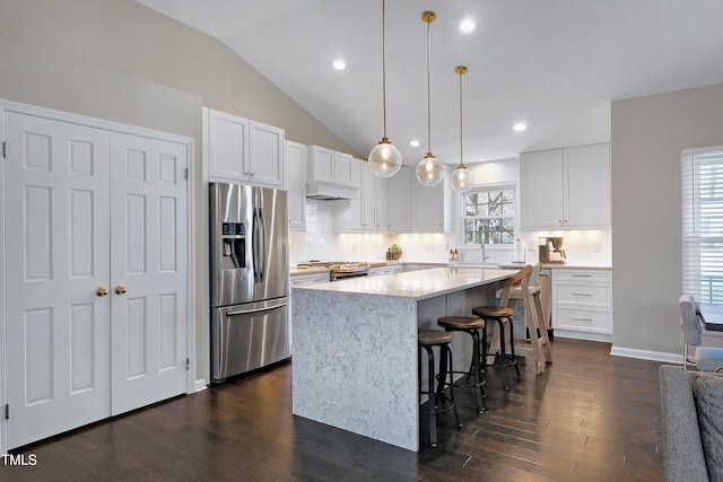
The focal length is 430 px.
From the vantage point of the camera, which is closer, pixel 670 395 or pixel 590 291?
pixel 670 395

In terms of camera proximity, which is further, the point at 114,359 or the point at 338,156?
the point at 338,156

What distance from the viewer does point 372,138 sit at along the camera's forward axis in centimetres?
602

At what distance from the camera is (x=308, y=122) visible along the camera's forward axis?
5520 millimetres

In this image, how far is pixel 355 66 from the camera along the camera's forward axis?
453cm

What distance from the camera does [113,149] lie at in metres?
3.03

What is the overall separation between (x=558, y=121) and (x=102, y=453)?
531cm

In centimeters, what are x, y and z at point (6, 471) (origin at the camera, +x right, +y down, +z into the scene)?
(-193, 125, 231)

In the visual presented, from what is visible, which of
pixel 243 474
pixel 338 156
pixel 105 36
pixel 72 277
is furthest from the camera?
pixel 338 156

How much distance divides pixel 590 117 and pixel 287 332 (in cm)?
413

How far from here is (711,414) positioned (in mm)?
1280

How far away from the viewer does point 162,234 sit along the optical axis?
10.9ft

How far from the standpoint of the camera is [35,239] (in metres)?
2.64

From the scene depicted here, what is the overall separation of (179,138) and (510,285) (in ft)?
10.2

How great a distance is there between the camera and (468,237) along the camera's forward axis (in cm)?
681

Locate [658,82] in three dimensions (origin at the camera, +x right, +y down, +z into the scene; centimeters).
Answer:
(285, -152, 410)

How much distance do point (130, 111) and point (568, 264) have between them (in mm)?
5211

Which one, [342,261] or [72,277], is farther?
[342,261]

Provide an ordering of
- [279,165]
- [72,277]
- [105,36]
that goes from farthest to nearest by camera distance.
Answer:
[279,165]
[105,36]
[72,277]

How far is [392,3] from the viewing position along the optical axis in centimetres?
362

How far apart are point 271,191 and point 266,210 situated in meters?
0.21

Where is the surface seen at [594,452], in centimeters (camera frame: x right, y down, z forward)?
(134, 122, 245)

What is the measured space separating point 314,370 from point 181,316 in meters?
1.28
